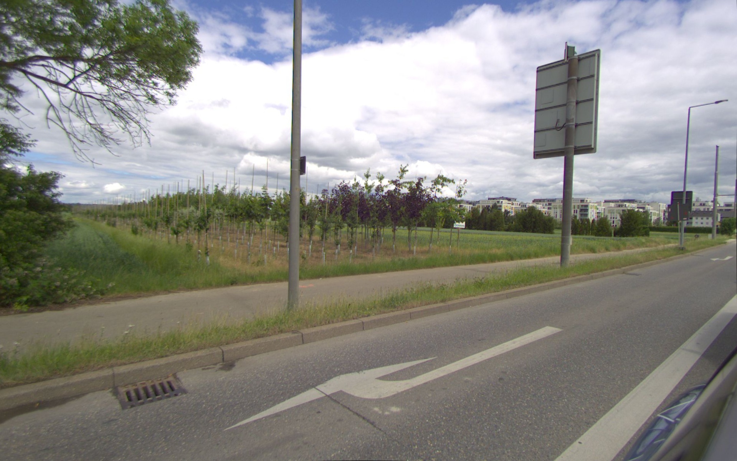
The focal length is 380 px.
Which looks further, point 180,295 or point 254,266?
point 254,266

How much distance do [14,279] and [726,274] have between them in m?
19.4

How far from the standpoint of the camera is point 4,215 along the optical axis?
7762 mm

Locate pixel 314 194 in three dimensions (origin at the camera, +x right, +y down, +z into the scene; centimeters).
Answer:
(-355, -218, 2762)

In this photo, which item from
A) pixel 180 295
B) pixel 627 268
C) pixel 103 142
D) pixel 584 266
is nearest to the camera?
pixel 180 295

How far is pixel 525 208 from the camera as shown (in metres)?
73.9

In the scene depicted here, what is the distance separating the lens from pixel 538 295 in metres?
8.33

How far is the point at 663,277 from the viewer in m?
11.4

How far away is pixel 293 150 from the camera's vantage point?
6290mm

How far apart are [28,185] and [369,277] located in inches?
379

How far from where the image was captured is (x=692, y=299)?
26.9 ft

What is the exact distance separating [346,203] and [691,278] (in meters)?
21.9

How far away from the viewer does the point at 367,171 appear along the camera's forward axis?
1263 inches

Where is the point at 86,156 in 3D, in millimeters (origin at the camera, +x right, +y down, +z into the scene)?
(-6621, -1614, 9120)

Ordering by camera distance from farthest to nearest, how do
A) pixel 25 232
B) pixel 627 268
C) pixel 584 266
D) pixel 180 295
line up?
1. pixel 627 268
2. pixel 584 266
3. pixel 180 295
4. pixel 25 232

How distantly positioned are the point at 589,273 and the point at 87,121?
15972 mm

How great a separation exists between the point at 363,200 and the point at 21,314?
22200 millimetres

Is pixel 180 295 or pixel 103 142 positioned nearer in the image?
pixel 180 295

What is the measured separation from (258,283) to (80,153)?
564 centimetres

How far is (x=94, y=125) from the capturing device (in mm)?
10894

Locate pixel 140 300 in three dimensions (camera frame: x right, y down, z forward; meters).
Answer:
(-5.18, 1.66, 8.85)

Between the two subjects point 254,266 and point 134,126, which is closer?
point 134,126

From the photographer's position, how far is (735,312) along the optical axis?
22.5 feet
